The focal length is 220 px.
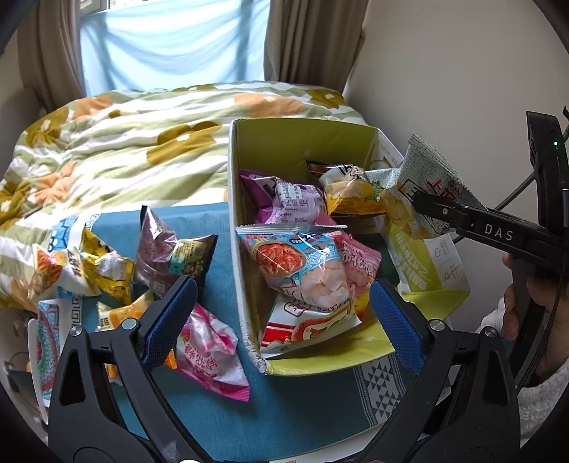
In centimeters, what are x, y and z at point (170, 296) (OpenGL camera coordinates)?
(-5.4, -3.7, -9.0)

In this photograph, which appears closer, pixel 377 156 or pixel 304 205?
pixel 304 205

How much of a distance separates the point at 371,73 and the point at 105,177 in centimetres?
126.3

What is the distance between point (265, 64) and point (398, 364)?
1.520 meters

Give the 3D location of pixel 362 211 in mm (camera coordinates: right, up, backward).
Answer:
(116, 11, -308)

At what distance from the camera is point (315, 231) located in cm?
20.3

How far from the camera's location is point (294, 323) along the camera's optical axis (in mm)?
171

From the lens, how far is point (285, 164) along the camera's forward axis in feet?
1.172

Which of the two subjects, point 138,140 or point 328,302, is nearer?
point 328,302

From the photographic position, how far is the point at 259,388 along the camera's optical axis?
0.695ft

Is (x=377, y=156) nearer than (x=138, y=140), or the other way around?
(x=377, y=156)

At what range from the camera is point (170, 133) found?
719mm

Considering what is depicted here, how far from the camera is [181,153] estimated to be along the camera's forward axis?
657mm

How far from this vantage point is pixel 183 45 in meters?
0.917

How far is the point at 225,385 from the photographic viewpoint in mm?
186

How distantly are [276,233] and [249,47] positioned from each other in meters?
1.439

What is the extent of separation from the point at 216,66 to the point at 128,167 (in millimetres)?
953
